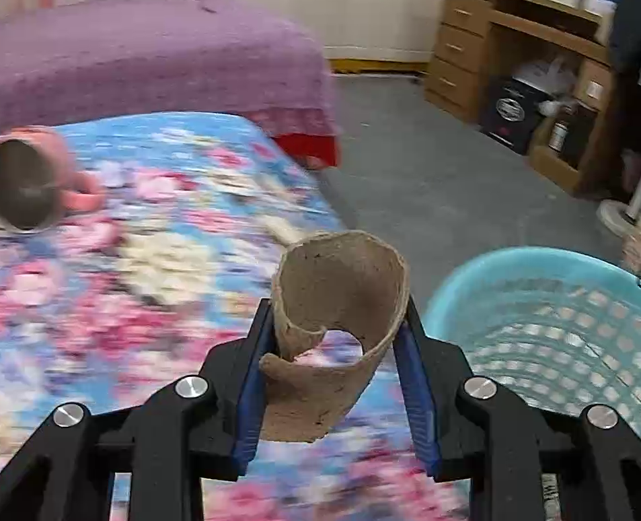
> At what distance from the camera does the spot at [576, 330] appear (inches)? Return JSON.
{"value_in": 12.6}
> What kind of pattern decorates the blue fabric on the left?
Floral
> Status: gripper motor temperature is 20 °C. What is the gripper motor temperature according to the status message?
The gripper motor temperature is 20 °C.
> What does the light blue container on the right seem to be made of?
It seems to be made of plastic.
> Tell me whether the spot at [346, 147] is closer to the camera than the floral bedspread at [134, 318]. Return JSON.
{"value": false}
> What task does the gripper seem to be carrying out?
It seems to be moving a piece of brown waste toward the basket.
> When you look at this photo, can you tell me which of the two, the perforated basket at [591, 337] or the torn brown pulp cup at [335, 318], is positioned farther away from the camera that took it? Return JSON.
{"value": "perforated basket"}
